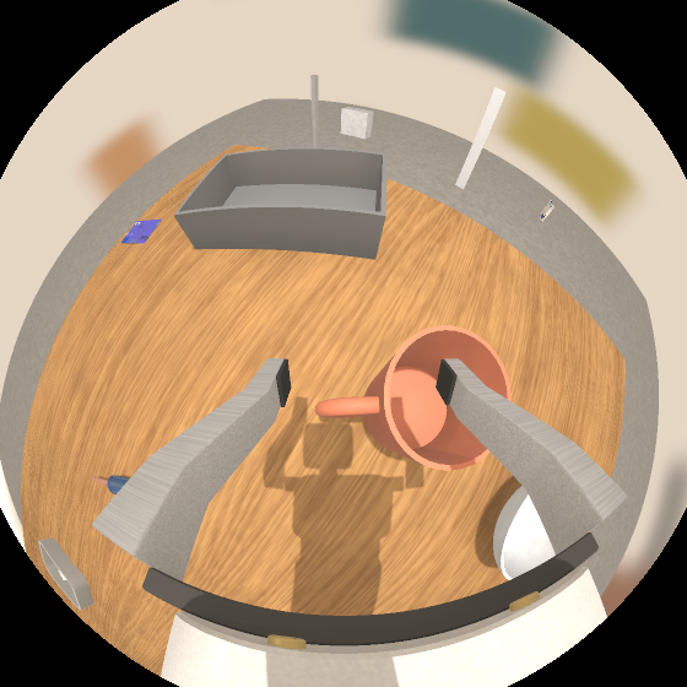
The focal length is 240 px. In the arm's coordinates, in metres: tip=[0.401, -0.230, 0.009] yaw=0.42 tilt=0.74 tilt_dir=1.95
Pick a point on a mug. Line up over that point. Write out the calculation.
Mug: pixel (422, 399)
Spot straight below the gripper: (350, 398)
Gap right in the image ≈ 0.064 m
Gap up in the image ≈ -0.002 m
Image right, in the arm's axes = (cos(yaw), sin(yaw)) = (cos(0.42), sin(0.42)) = (0.913, 0.408)
Image up, in the arm's axes = (-sin(yaw), cos(yaw)) = (-0.408, 0.913)
Move = gap right * image right + gap up * image up = 0.064 * (0.913, 0.408) + (-0.002) * (-0.408, 0.913) = (0.059, 0.024) m
Goal = tip + move = (0.401, -0.230) + (0.059, 0.024) = (0.460, -0.206) m
Distance to move = sqrt(0.059^2 + 0.024^2) = 0.064 m
Lined up to begin with (within 0.02 m)? 0.064 >= 0.02, so no
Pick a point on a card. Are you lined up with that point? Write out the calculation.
Card: pixel (141, 231)
Spot straight below the gripper: (350, 398)
Gap right in the image ≈ -0.356 m
Gap up in the image ≈ 0.249 m
Image right, in the arm's axes = (cos(yaw), sin(yaw)) = (cos(0.42), sin(0.42)) = (0.913, 0.408)
Image up, in the arm's axes = (-sin(yaw), cos(yaw)) = (-0.408, 0.913)
Move = gap right * image right + gap up * image up = -0.356 * (0.913, 0.408) + 0.249 * (-0.408, 0.913) = (-0.427, 0.082) m
Goal = tip + move = (0.401, -0.230) + (-0.427, 0.082) = (-0.026, -0.148) m
Distance to move = sqrt((-0.427)^2 + 0.082^2) = 0.435 m
Lined up (within 0.02 m)? 0.435 >= 0.02, so no
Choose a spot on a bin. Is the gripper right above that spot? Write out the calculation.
Bin: pixel (290, 185)
Spot straight below the gripper: (350, 398)
Gap right in the image ≈ -0.087 m
Gap up in the image ≈ 0.296 m
Image right, in the arm's axes = (cos(yaw), sin(yaw)) = (cos(0.42), sin(0.42)) = (0.913, 0.408)
Image up, in the arm's axes = (-sin(yaw), cos(yaw)) = (-0.408, 0.913)
Move = gap right * image right + gap up * image up = -0.087 * (0.913, 0.408) + 0.296 * (-0.408, 0.913) = (-0.200, 0.235) m
Goal = tip + move = (0.401, -0.230) + (-0.200, 0.235) = (0.201, 0.005) m
Distance to move = sqrt((-0.200)^2 + 0.235^2) = 0.309 m
Lined up (within 0.02 m)? 0.309 >= 0.02, so no
